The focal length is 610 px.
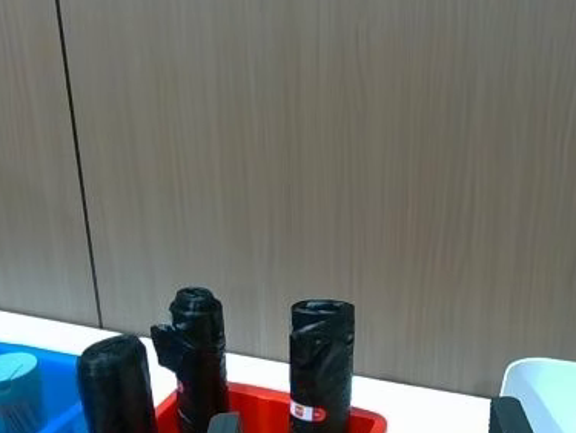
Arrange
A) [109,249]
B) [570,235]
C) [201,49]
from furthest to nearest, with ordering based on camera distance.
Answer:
[109,249] > [201,49] > [570,235]

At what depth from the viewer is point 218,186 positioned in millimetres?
659

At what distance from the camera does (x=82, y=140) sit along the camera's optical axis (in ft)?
2.338

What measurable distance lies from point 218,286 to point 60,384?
0.201 meters

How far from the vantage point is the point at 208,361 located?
1.511 ft

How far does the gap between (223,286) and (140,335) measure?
0.145m

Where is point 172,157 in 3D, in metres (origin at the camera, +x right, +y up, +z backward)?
(-0.123, 0.064, -0.672)

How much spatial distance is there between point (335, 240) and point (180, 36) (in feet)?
0.851

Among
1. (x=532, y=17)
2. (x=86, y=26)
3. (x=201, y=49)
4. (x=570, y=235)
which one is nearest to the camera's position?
(x=532, y=17)

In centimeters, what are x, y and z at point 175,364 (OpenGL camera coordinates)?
(-8.3, -11.1, -46.1)

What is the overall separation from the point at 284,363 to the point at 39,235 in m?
0.345

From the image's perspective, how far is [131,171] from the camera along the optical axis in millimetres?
698

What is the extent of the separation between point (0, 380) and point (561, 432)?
17.60 inches

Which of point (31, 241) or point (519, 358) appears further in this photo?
point (31, 241)

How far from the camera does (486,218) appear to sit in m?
0.554

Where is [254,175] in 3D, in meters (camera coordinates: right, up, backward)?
(-0.034, 0.042, -0.639)

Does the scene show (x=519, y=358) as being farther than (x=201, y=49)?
No

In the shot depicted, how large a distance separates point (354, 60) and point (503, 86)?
0.139 m

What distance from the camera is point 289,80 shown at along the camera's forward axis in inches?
23.42

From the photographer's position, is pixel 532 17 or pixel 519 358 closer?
pixel 532 17

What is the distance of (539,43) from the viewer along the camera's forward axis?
49.6 cm

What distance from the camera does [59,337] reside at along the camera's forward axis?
76.4cm

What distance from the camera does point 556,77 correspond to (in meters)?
0.497
